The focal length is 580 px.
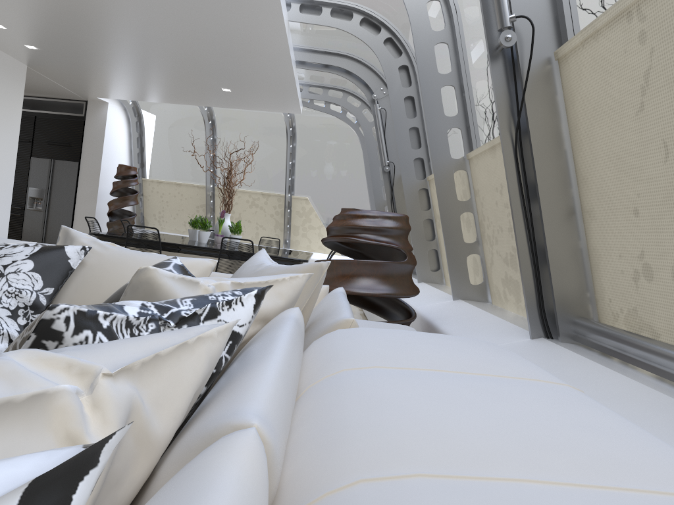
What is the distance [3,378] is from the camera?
1.71 feet

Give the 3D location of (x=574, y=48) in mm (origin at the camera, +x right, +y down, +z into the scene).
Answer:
(908, -780, 2234)

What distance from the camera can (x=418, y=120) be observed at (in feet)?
18.3

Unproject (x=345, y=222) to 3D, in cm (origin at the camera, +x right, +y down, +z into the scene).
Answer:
(5, -17, 325)

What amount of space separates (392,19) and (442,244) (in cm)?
212

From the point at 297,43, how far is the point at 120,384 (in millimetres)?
6767

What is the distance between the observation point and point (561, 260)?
245cm

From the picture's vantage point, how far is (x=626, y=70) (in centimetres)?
191

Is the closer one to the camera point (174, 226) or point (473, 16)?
point (473, 16)

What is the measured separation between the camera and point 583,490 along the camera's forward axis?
544mm

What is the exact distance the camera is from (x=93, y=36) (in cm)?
640

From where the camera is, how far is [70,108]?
11.5 m

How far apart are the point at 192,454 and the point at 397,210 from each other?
6565 millimetres

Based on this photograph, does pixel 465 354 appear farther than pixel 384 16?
No

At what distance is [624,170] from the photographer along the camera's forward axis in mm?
2021

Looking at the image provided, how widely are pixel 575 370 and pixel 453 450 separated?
5.11 ft

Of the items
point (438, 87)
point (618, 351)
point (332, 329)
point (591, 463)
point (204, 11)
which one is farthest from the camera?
point (204, 11)

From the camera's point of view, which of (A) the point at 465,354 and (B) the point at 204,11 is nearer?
(A) the point at 465,354

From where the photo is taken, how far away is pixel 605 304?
7.66 ft

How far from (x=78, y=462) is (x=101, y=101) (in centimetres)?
1107

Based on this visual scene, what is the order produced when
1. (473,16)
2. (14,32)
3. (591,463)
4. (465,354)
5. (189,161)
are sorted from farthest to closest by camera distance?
(189,161) → (14,32) → (473,16) → (465,354) → (591,463)

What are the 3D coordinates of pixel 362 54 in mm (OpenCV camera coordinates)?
(294, -2298, 6783)

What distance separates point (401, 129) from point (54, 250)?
4.09 metres
